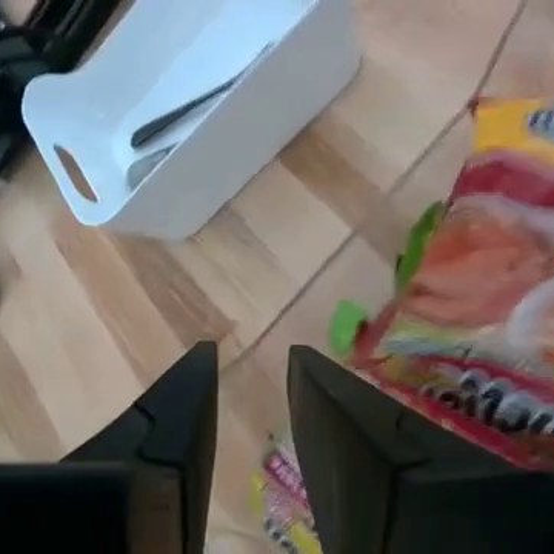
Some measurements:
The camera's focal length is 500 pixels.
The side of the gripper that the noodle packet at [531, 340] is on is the right.
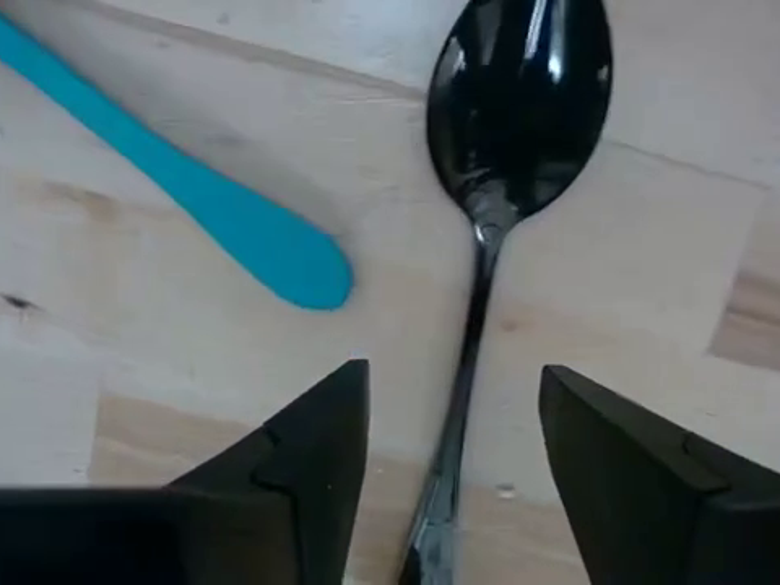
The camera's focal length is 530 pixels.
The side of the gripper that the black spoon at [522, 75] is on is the right.
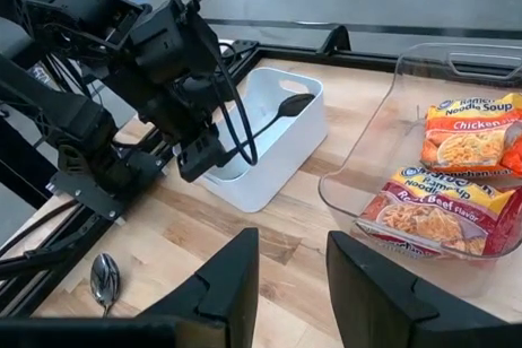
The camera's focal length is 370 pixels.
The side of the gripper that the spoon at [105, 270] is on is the left.
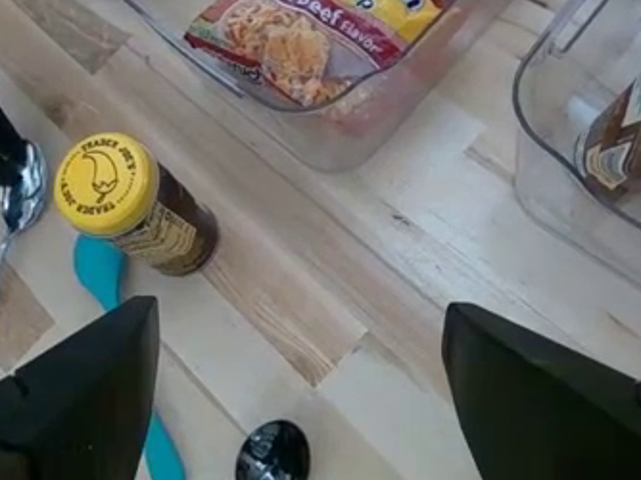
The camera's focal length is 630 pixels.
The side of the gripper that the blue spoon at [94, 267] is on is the left.
